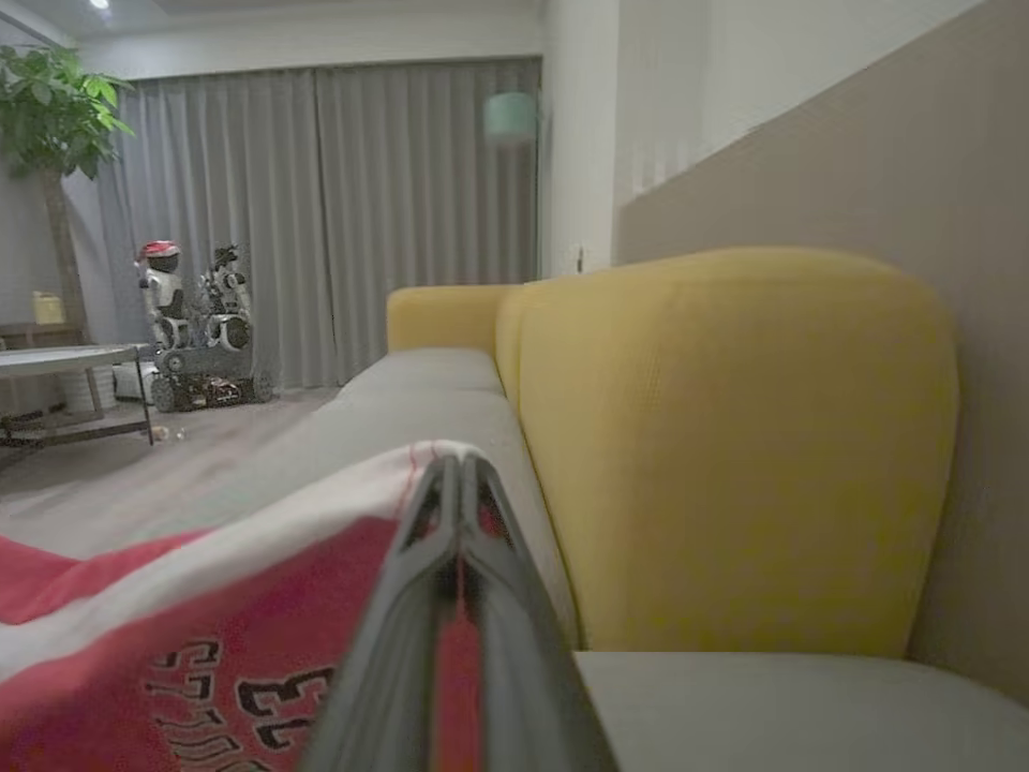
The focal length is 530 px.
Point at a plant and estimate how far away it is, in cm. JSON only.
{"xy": [39, 107], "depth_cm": 259.0}
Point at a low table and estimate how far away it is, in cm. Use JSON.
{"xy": [17, 366], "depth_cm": 176.5}
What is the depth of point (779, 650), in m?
0.491
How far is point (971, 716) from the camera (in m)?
0.343
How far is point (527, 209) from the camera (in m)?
3.482
